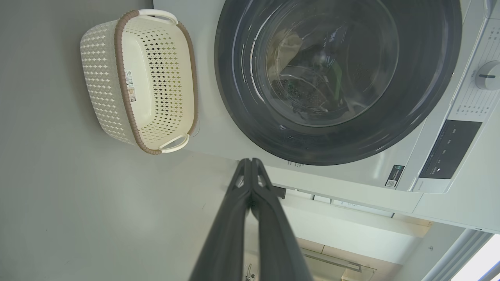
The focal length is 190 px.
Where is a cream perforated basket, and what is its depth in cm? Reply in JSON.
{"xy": [136, 49], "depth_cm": 48.9}
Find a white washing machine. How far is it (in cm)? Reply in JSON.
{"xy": [349, 85], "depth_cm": 44.2}
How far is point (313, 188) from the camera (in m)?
1.339
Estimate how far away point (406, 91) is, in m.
0.379
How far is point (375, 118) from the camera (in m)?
0.420
